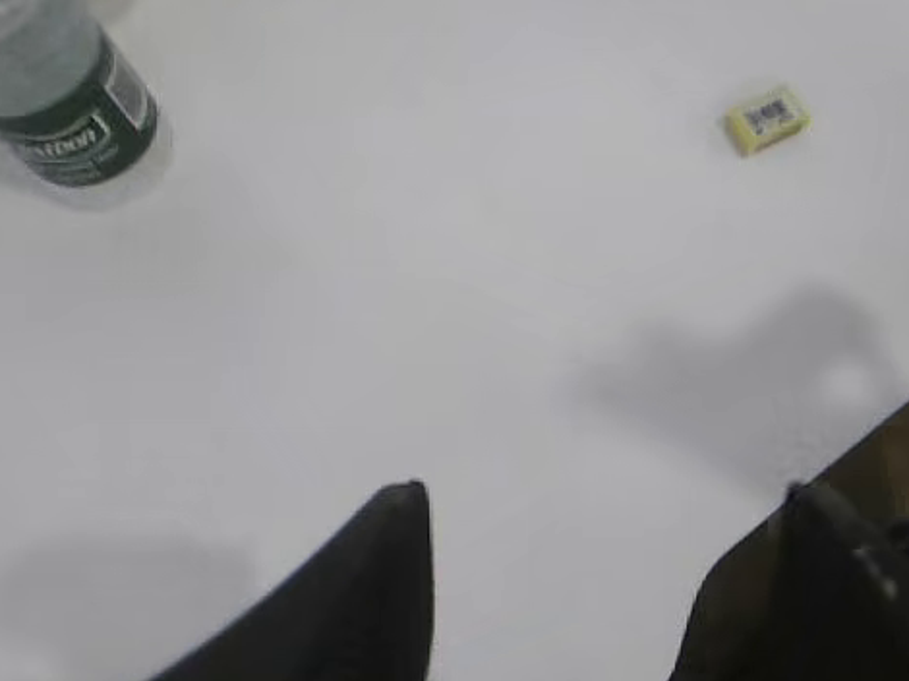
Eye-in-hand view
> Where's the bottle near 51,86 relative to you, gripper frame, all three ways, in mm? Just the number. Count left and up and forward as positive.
200, 18, 257
